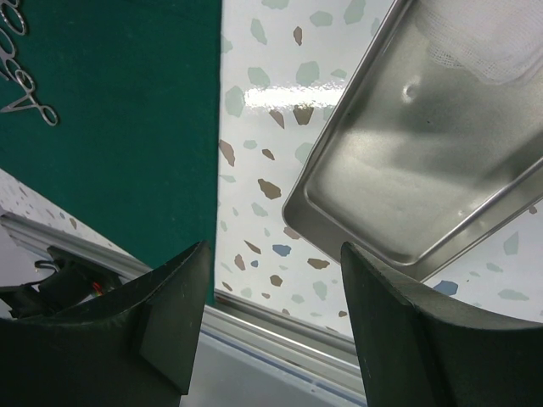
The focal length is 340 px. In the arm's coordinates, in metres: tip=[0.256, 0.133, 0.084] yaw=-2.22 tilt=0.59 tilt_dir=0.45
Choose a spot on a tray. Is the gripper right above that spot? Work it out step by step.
Tray: at (425, 160)
Spot straight below the gripper: (341, 174)
Offset right in the picture ≈ 0.044 m
Offset up in the picture ≈ 0.022 m
Picture right, in the arm's axes = (cos(yaw), sin(yaw)) = (cos(-2.22), sin(-2.22)) = (-0.605, -0.797)
Picture up, in the arm's axes = (-sin(yaw), cos(yaw)) = (0.797, -0.605)
Move = offset right × picture right + offset up × picture up = 0.044 × (-0.605, -0.797) + 0.022 × (0.797, -0.605) = (-0.009, -0.048) m
Goal = tip + move = (0.256, 0.133) + (-0.009, -0.048) = (0.247, 0.085) m
Distance to move = √((-0.009)² + (-0.048)²) = 0.049 m
Lined up (within 0.02 m)? 0.049 ≥ 0.02, so no
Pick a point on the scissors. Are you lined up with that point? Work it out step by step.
Scissors: at (49, 116)
Spot straight below the gripper: (341, 174)
Offset right in the picture ≈ -0.320 m
Offset up in the picture ≈ -0.020 m (measured in the arm's xy plane; from this camera angle, the point appears above the landing spot)
Picture right, in the arm's axes = (cos(yaw), sin(yaw)) = (cos(-2.22), sin(-2.22)) = (-0.605, -0.797)
Picture up, in the arm's axes = (-sin(yaw), cos(yaw)) = (0.797, -0.605)
Move = offset right × picture right + offset up × picture up = -0.320 × (-0.605, -0.797) + (-0.020) × (0.797, -0.605) = (0.178, 0.267) m
Goal = tip + move = (0.256, 0.133) + (0.178, 0.267) = (0.434, 0.400) m
Distance to move = √(0.178² + 0.267²) = 0.321 m
Lined up (within 0.02 m)? 0.321 ≥ 0.02, so no
